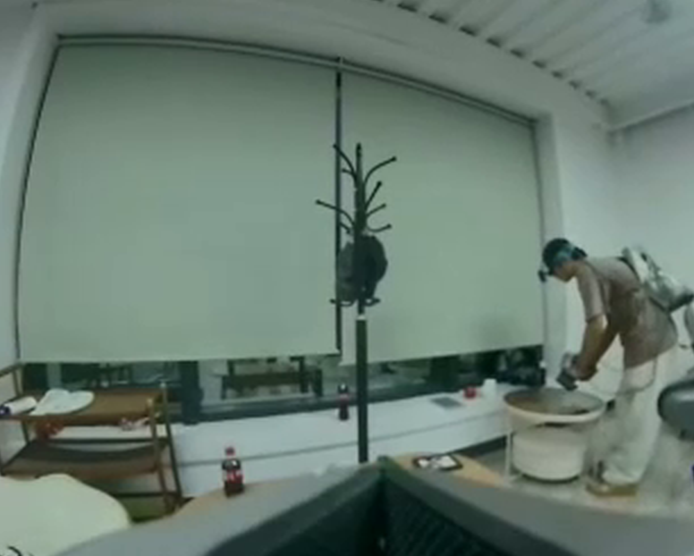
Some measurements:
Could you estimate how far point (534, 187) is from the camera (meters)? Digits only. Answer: 2.462
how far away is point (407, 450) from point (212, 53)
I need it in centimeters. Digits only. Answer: 251.2
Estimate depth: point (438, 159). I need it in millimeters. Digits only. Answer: 2162
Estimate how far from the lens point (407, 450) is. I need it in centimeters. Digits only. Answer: 175.4
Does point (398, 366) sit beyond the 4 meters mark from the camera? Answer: No
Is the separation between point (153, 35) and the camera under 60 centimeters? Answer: No
